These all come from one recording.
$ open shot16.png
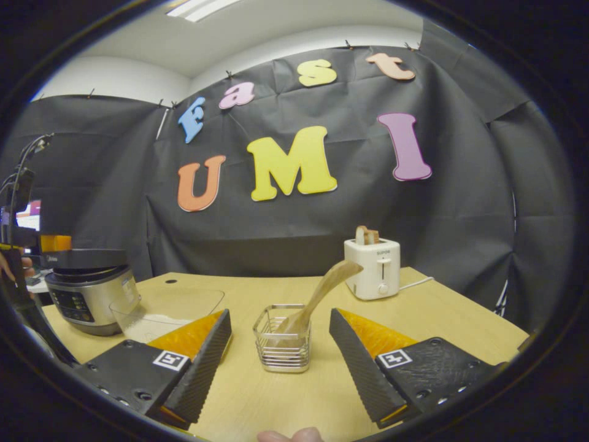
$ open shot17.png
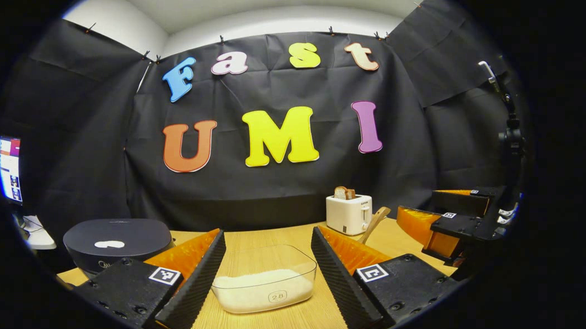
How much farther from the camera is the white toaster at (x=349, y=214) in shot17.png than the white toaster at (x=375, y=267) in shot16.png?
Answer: 9.5 cm
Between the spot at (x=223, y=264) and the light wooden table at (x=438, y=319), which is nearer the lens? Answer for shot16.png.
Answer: the light wooden table at (x=438, y=319)
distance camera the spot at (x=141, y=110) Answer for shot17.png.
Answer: around 69.6 cm
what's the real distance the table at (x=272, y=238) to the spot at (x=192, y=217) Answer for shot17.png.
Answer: around 39.9 cm
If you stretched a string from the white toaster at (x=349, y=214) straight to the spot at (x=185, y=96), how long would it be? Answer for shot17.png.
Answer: around 101.6 cm
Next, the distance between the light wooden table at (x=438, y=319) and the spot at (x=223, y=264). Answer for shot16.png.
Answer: around 86.4 cm
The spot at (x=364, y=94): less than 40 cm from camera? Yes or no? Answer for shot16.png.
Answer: no
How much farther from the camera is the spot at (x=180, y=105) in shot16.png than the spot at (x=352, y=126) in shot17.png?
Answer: 29.3 cm
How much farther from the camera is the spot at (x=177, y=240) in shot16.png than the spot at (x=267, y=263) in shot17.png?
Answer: 53.6 cm
